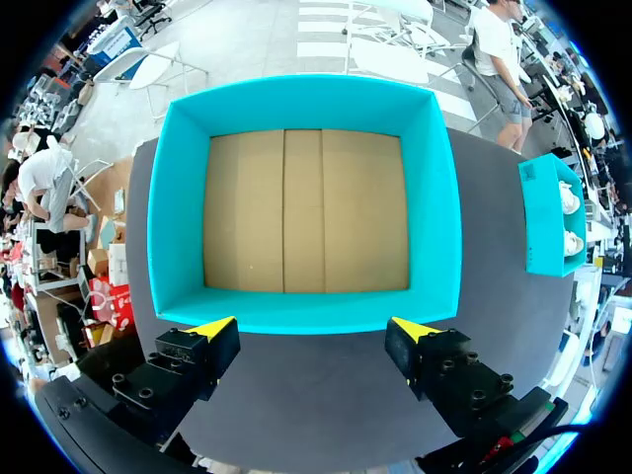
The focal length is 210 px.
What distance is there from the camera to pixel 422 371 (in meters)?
0.06

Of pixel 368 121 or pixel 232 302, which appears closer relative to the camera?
pixel 232 302

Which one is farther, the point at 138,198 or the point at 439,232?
the point at 138,198

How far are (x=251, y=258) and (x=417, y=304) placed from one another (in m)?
0.26

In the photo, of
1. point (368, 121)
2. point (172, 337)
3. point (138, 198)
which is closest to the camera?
point (172, 337)

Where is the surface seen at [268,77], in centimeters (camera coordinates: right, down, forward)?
(-5.9, -20.9, 20.1)

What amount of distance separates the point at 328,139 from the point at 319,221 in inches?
5.71

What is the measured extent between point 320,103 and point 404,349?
1.012 feet

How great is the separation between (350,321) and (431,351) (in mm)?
155

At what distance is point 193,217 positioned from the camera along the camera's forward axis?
299mm

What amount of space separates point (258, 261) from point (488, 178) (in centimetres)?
52.3

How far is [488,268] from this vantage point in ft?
1.12

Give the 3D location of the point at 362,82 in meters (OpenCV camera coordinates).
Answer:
(0.062, -0.202, 0.203)

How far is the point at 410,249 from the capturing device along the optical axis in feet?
1.08

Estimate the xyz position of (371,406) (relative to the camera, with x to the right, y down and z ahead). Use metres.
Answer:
(0.126, 0.360, 0.340)

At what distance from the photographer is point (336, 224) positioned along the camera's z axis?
333 millimetres

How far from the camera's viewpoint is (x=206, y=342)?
7.2cm

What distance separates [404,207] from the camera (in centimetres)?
33.5

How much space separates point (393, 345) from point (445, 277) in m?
0.17

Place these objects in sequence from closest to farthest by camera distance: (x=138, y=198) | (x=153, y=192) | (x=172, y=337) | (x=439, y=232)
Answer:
(x=172, y=337)
(x=153, y=192)
(x=439, y=232)
(x=138, y=198)

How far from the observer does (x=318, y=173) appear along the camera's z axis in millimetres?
331

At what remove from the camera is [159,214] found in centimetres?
21.3

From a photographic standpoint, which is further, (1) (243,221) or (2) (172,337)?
(1) (243,221)
